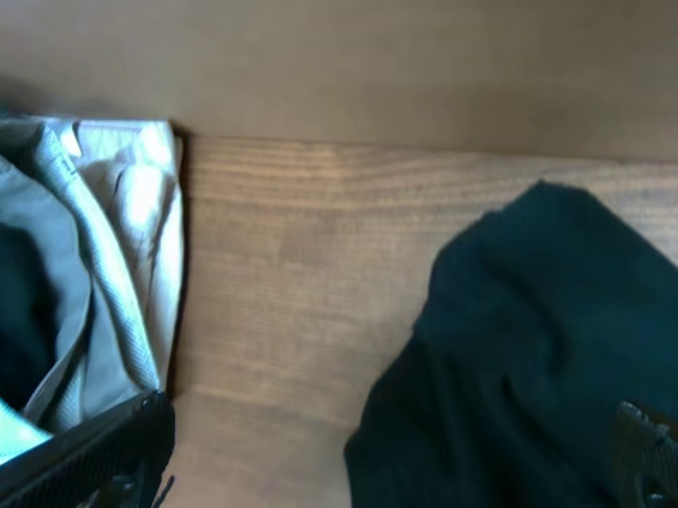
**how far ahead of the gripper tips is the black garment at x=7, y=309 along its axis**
That'd be 11.9 centimeters.

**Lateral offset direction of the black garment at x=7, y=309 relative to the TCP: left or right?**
Left, as far as I can tell.

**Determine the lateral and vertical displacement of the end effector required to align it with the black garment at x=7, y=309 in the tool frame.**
The gripper should go 19.2 centimeters left and 5.1 centimeters down.

